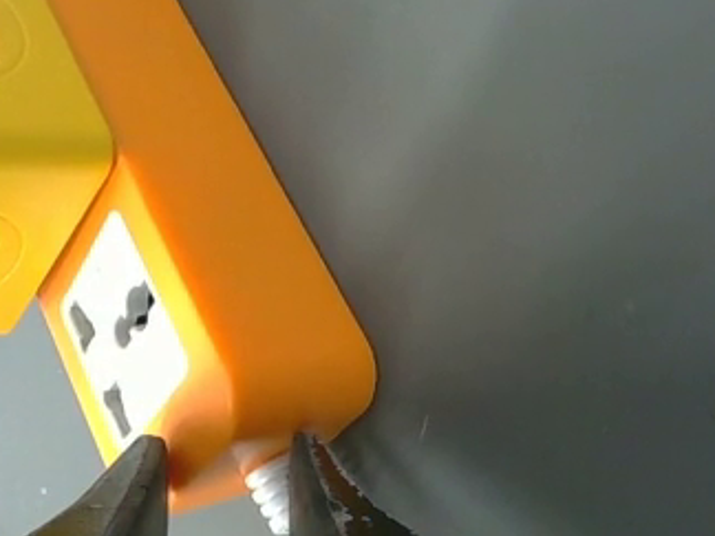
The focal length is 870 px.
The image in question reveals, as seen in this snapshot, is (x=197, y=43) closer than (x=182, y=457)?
No

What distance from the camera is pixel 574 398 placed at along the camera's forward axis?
0.392 ft

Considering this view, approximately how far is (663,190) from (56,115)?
0.308 ft

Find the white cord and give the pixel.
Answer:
(261, 492)

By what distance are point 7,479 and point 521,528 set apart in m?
0.205

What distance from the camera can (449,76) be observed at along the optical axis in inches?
5.09

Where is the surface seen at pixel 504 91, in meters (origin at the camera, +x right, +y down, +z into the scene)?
(0.020, -0.024, 0.123)

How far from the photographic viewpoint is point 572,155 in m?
0.117

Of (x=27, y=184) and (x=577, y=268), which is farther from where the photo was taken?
(x=27, y=184)

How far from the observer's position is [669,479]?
0.365 feet

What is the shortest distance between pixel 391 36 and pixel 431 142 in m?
0.018

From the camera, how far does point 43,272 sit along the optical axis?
0.532ft

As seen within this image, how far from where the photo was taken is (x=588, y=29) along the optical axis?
11.4 centimetres

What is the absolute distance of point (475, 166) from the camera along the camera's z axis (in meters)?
0.128

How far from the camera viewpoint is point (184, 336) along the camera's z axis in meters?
0.134

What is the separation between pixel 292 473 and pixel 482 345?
0.035 meters

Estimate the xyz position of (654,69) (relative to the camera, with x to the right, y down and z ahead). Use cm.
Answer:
(3.4, -2.3, 10.8)

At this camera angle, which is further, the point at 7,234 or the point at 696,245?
the point at 7,234
